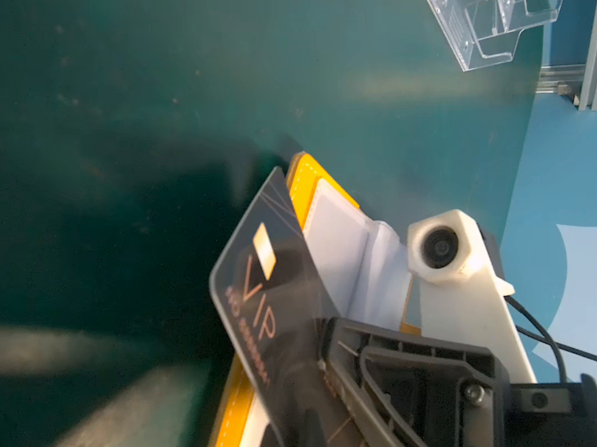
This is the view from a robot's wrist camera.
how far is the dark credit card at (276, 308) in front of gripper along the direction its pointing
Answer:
Around 1.9 cm
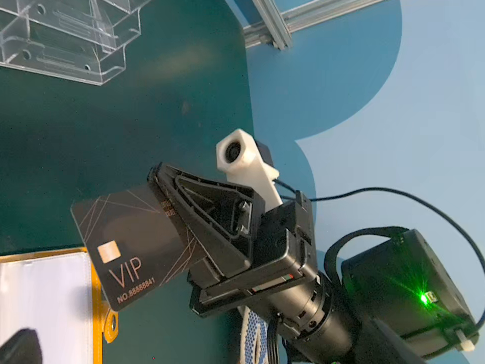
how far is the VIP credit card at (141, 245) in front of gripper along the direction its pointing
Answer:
Around 8.8 cm
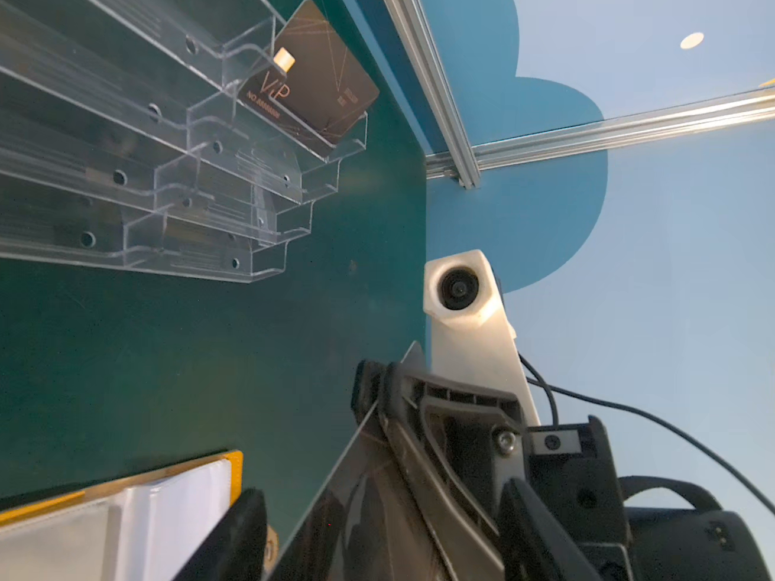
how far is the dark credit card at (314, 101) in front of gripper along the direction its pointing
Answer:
Around 18.4 cm
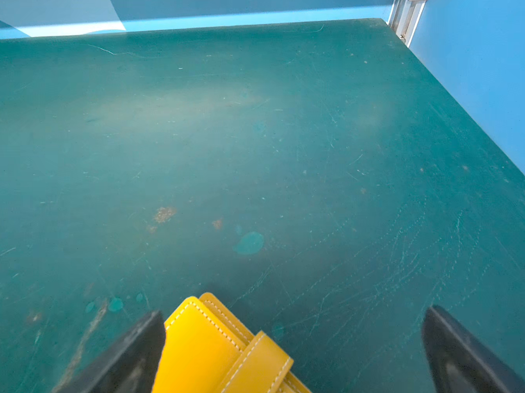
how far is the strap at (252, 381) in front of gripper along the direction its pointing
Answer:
Around 0.7 cm
